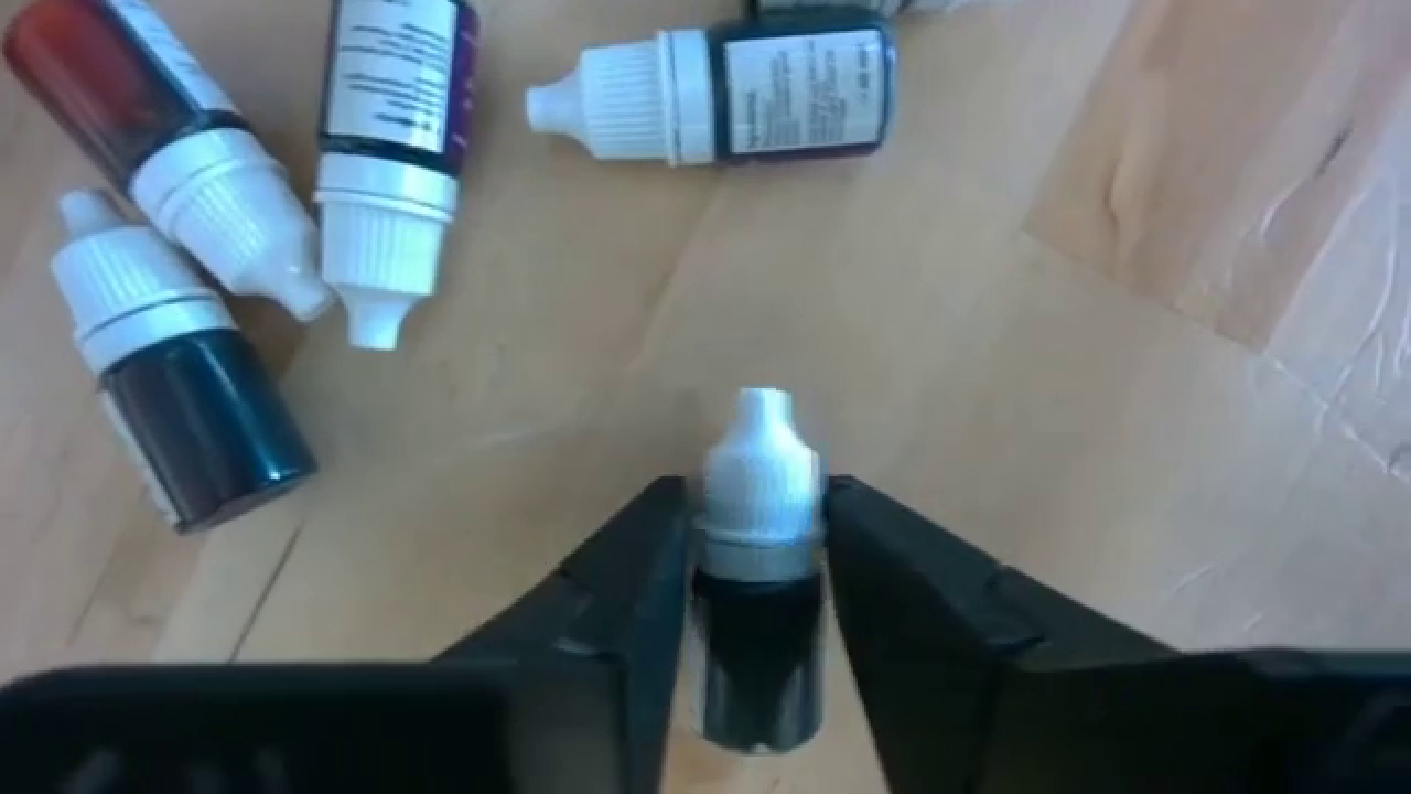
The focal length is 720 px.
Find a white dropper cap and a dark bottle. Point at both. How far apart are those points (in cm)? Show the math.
White dropper cap: pixel (139, 301), depth: about 9.3 cm
Dark bottle: pixel (192, 404), depth: about 9.4 cm
Gap in the image plane: about 1.5 cm
Depth gap = 9.4 - 9.3 = 0.1 cm
Total distance = sqrt(gap in the image plane^2 + depth gap^2) = sqrt(1.5^2 + 0.1^2) = 1.5 cm
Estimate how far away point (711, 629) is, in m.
0.098
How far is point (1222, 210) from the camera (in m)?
0.110
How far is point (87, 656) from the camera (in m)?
0.110
